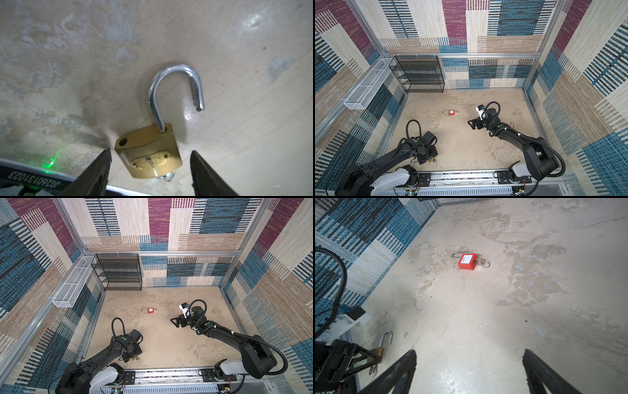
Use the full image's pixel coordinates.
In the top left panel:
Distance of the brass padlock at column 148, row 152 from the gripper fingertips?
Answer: 1.4cm
